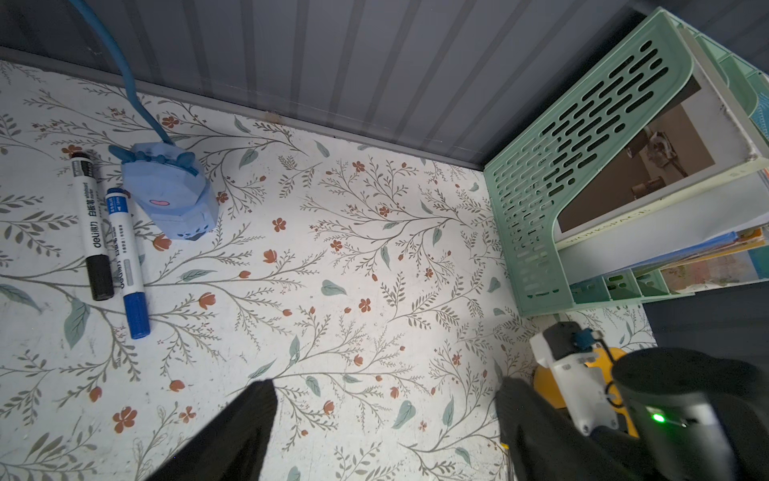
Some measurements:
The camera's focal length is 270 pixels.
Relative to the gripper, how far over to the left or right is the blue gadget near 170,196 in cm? 17.7 cm left
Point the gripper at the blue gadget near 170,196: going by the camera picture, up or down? up
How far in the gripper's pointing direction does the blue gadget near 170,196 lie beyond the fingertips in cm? approx. 15.4 cm
